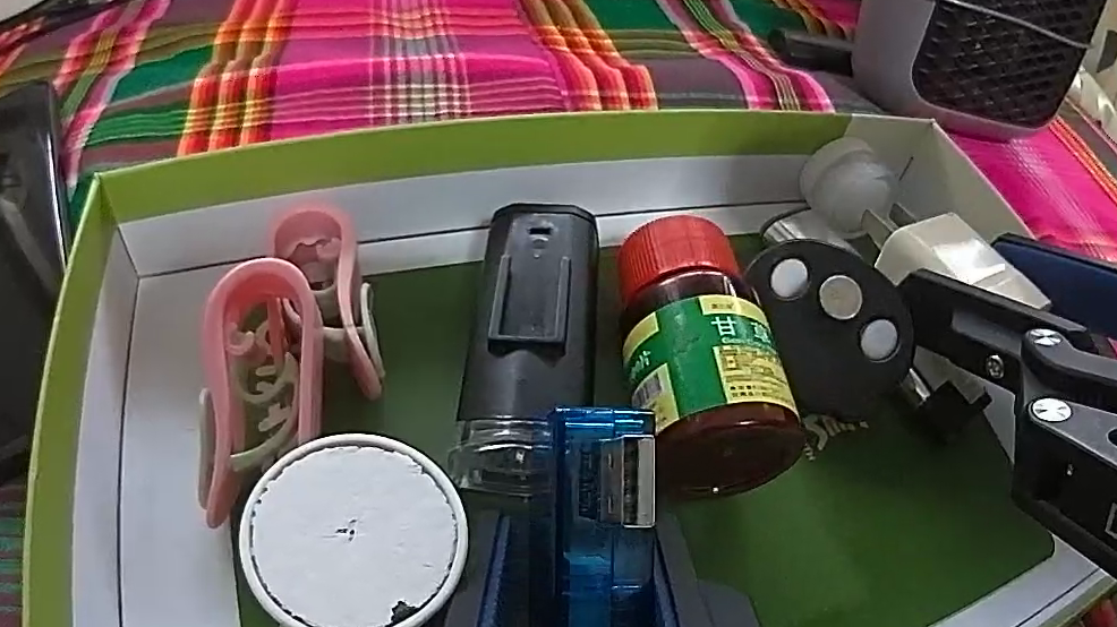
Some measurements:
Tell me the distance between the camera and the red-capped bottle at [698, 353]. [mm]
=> 129 mm
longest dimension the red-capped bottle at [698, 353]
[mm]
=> 62 mm
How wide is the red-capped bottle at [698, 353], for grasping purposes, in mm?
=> 30 mm
